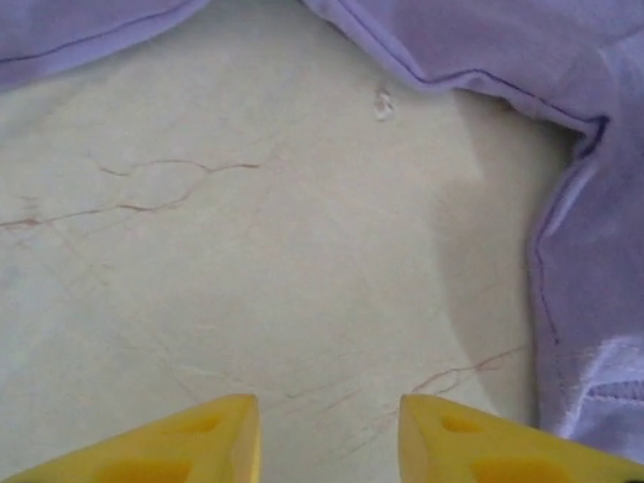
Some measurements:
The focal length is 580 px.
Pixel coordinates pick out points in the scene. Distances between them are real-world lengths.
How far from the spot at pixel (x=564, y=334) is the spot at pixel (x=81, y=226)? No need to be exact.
12 centimetres
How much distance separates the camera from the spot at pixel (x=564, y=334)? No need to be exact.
14 centimetres
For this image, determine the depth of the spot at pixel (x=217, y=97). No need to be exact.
14 centimetres
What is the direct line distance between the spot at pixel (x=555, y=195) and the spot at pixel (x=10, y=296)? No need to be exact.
13 centimetres
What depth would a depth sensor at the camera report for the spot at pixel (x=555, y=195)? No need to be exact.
15 centimetres
